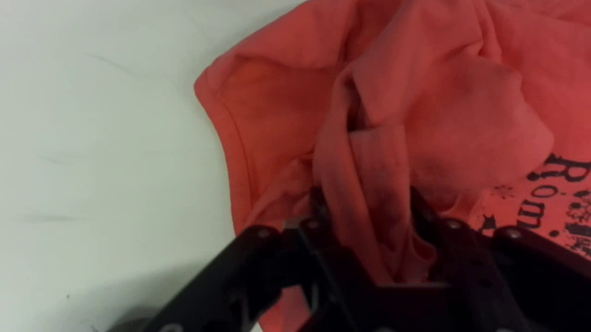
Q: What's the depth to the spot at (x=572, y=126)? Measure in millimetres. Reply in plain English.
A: The range from the camera to the spot at (x=572, y=126) is 157 mm.
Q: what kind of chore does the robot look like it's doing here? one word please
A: folding
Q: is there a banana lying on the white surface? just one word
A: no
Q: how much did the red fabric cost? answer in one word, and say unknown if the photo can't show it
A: unknown
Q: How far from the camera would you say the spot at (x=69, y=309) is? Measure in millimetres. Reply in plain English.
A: The photo places the spot at (x=69, y=309) at a depth of 223 mm.
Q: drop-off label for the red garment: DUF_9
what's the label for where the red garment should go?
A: the red garment should go to DUF_9.
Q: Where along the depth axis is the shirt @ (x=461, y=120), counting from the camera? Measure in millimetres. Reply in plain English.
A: From the lens, the shirt @ (x=461, y=120) is about 152 mm away.
